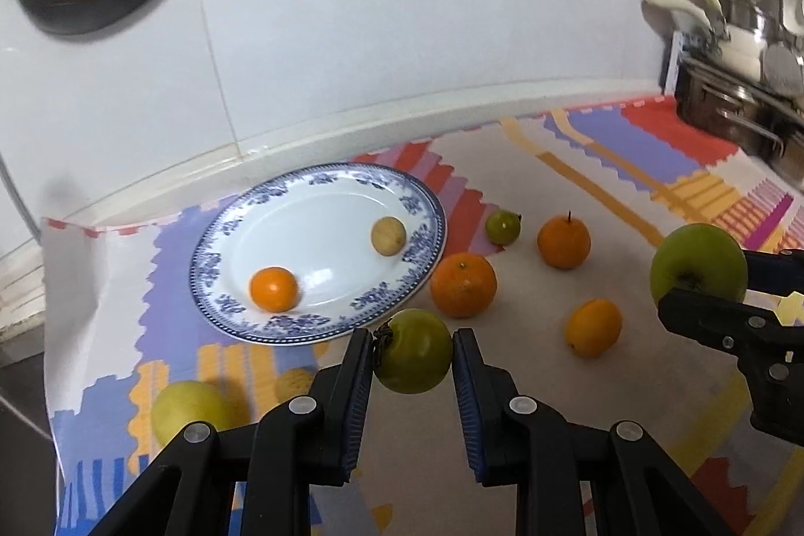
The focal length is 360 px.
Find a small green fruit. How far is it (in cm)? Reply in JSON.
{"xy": [414, 357], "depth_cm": 10.7}
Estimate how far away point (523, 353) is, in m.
0.198
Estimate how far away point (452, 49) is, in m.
0.356
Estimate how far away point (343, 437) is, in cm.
6.8
